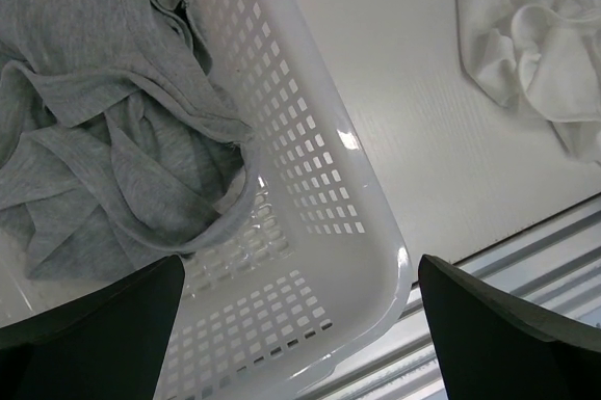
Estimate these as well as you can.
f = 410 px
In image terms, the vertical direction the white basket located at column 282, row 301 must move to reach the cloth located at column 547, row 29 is up.
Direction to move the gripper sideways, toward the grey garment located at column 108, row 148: left.
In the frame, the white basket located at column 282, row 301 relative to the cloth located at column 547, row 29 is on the left.
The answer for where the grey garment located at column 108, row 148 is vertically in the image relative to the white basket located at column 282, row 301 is up.
